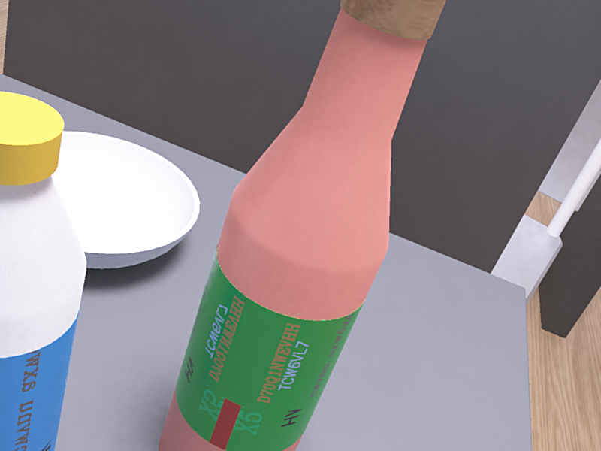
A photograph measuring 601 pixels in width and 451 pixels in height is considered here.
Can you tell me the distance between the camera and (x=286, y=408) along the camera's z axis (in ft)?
0.894

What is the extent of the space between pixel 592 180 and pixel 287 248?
1.309 m

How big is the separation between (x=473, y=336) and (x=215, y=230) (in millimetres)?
186

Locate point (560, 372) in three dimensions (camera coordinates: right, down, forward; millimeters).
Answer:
(694, 392, 1879)

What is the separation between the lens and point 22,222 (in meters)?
0.201

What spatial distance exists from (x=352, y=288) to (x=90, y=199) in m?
0.265

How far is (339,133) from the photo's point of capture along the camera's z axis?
222 millimetres

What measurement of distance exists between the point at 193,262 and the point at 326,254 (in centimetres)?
22.3

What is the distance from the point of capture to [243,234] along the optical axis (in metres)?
0.240

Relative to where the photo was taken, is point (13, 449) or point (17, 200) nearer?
point (17, 200)

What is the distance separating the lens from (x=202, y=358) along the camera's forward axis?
0.272 m

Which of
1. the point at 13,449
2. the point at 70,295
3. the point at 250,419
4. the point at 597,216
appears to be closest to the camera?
the point at 70,295

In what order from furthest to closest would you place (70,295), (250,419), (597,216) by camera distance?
1. (597,216)
2. (250,419)
3. (70,295)

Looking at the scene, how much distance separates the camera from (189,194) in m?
0.449

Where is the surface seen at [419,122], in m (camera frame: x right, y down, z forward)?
(0.113, -0.098, 0.669)

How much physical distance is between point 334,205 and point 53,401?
0.120m

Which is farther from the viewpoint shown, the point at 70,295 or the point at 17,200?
the point at 70,295

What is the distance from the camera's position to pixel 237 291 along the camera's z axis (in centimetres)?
24.8

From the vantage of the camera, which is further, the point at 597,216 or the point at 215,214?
the point at 597,216

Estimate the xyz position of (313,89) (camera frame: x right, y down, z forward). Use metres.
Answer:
(0.004, -0.044, 0.226)

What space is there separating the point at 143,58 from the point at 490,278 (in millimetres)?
407

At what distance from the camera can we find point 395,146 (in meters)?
0.687

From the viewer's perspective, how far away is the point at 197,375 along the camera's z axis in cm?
27.7
